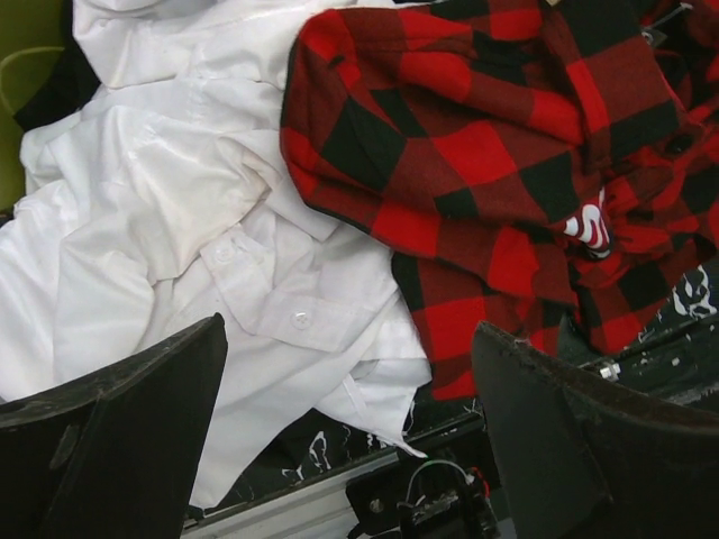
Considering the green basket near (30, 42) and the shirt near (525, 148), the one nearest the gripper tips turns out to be the shirt.
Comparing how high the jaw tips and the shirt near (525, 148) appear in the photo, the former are lower.
